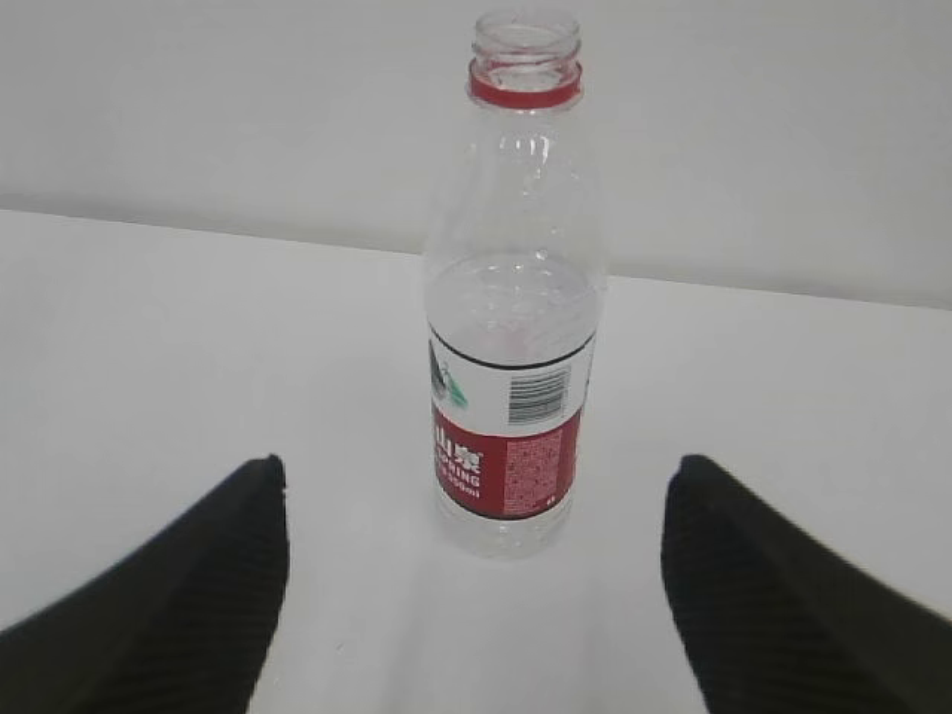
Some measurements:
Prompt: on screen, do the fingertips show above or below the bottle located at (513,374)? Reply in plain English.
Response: In the picture, the fingertips are below the bottle located at (513,374).

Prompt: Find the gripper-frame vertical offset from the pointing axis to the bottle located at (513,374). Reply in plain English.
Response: The up/down offset of the bottle located at (513,374) from the tool axis, in the gripper frame, is 4.3 centimetres down.

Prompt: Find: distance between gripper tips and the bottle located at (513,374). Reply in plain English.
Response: The gap between the jaw tips and the bottle located at (513,374) is about 12.7 centimetres.

